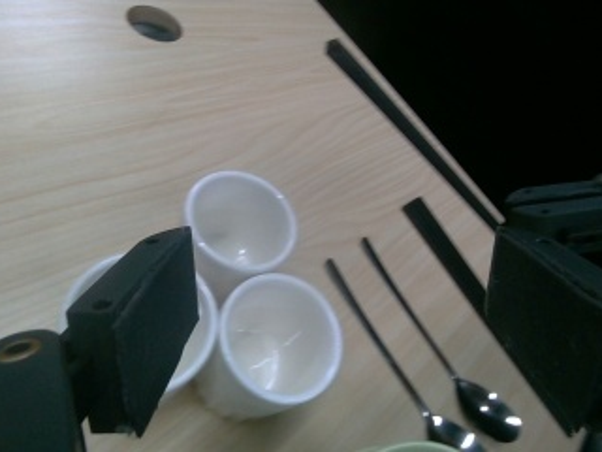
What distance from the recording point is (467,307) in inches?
14.32

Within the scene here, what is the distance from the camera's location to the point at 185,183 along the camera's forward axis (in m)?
0.299

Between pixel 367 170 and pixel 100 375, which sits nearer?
pixel 100 375

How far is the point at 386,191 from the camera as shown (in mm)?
398

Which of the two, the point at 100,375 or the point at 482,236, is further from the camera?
the point at 482,236

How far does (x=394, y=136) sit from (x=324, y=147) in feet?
0.349

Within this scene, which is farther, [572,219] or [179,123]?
[179,123]

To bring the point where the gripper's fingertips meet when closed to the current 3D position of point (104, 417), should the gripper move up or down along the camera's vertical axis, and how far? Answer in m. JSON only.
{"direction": "down", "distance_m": 0.024}

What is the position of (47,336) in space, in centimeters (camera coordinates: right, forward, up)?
(-4.0, 6.5, -1.7)

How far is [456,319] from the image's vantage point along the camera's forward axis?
35.0 cm

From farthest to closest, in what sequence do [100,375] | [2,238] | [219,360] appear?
[2,238] → [219,360] → [100,375]

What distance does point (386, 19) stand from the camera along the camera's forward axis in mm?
642

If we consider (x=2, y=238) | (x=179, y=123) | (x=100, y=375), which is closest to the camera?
(x=100, y=375)

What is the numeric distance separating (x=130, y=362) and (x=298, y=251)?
0.809ft

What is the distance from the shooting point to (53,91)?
0.290 metres

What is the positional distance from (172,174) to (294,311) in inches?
5.71

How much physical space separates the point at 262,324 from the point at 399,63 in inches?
21.15

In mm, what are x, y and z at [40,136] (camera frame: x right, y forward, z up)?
(-172, 268, 59)

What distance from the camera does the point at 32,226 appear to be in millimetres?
237

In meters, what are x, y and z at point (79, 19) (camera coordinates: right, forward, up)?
(-0.184, 0.338, 0.172)

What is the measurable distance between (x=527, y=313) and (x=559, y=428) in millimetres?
336

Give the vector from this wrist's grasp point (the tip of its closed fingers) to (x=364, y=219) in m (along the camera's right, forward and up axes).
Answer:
(0.046, 0.250, 0.013)

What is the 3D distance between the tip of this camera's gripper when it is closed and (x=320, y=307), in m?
0.107

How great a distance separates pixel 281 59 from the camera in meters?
0.434

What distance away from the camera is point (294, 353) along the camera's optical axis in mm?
238

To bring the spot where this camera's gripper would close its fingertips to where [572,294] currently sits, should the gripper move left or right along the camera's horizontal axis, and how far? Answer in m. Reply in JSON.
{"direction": "right", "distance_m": 0.038}

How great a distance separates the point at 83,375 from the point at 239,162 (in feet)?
0.922
